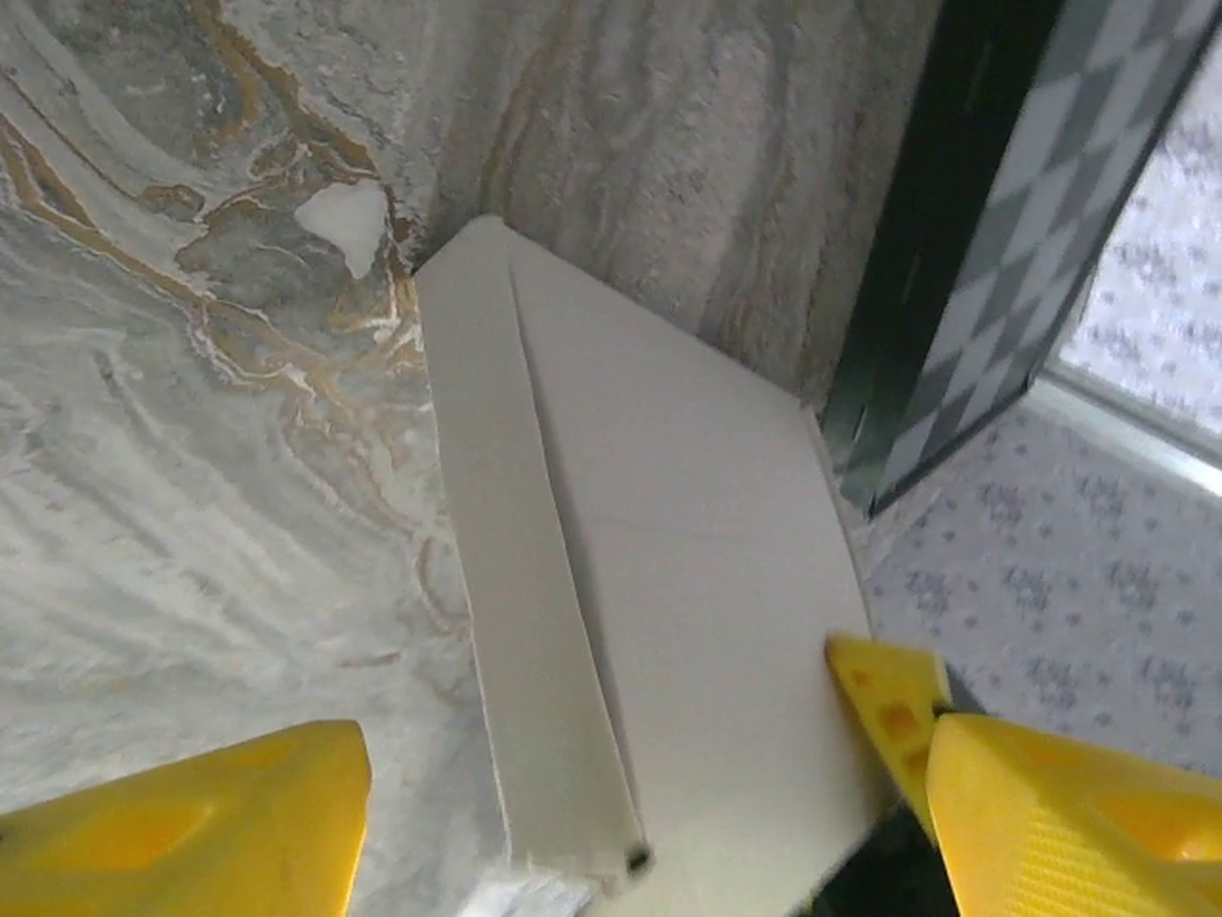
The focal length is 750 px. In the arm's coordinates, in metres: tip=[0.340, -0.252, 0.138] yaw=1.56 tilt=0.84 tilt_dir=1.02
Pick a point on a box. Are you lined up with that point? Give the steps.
Box: pixel (667, 614)
Spot straight below the gripper: (228, 319)
Gap right in the image ≈ 0.042 m
Gap up in the image ≈ -0.059 m
Image right, in the arm's axes = (cos(yaw), sin(yaw)) = (cos(1.56), sin(1.56)) = (0.011, 1.000)
Image up, in the arm's axes = (-sin(yaw), cos(yaw)) = (-1.000, 0.011)
Move = gap right × image right + gap up × image up = 0.042 × (0.011, 1.000) + (-0.059) × (-1.000, 0.011) = (0.059, 0.041) m
Target = tip + move = (0.340, -0.252) + (0.059, 0.041) = (0.399, -0.211) m
Length of the move = √(0.059² + 0.041²) = 0.072 m
Lined up (within 0.02 m)? 0.072 ≥ 0.02, so no
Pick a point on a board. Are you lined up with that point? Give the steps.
Board: pixel (1072, 209)
Spot straight below the gripper: (228, 319)
Gap right in the image ≈ 0.344 m
Gap up in the image ≈ -0.090 m, after correcting for the viewing angle (in raw pixels, the point is above the landing spot)
Image right, in the arm's axes = (cos(yaw), sin(yaw)) = (cos(1.56), sin(1.56)) = (0.011, 1.000)
Image up, in the arm's axes = (-sin(yaw), cos(yaw)) = (-1.000, 0.011)
Move = gap right × image right + gap up × image up = 0.344 × (0.011, 1.000) + (-0.090) × (-1.000, 0.011) = (0.094, 0.343) m
Target = tip + move = (0.340, -0.252) + (0.094, 0.343) = (0.434, 0.091) m
Length of the move = √(0.094² + 0.343²) = 0.356 m
Lined up (within 0.02 m)? 0.356 ≥ 0.02, so no
